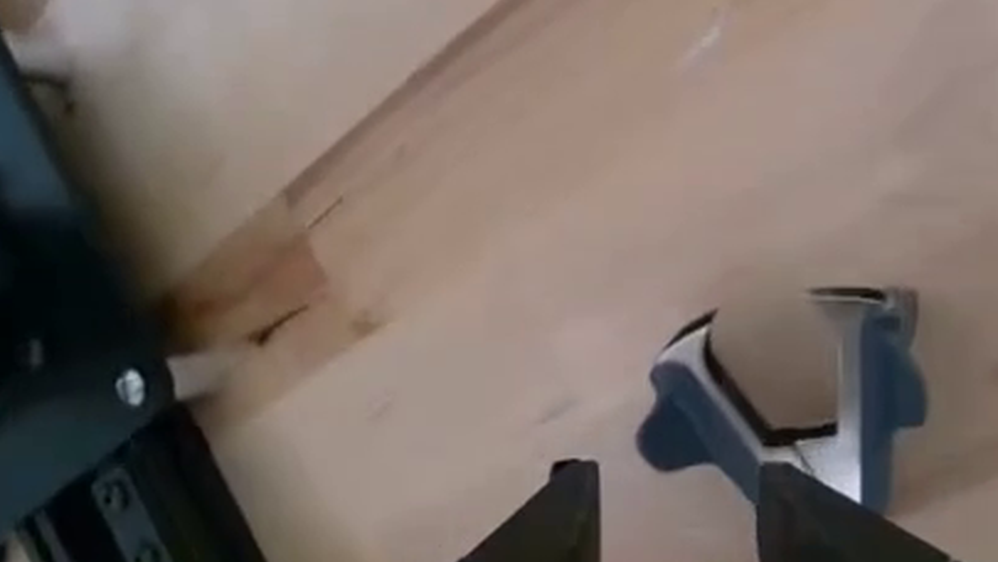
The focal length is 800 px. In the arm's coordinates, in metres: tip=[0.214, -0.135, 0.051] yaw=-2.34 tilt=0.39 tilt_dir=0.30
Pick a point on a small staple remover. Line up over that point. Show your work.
Small staple remover: pixel (876, 398)
Going straight down, the gripper lands at: (759, 411)
Gap right in the image ≈ 0.023 m
Gap up in the image ≈ 0.006 m
Image right, in the arm's axes = (cos(yaw), sin(yaw)) = (cos(-2.34), sin(-2.34)) = (-0.696, -0.718)
Image up, in the arm's axes = (-sin(yaw), cos(yaw)) = (0.718, -0.696)
Move = gap right × image right + gap up × image up = 0.023 × (-0.696, -0.718) + 0.006 × (0.718, -0.696) = (-0.012, -0.021) m
New position = tip + move = (0.214, -0.135) + (-0.012, -0.021) = (0.202, -0.156) m
Length of the move = √((-0.012)² + (-0.021)²) = 0.024 m
Lined up to begin with (within 0.02 m)? 0.024 ≥ 0.02, so no
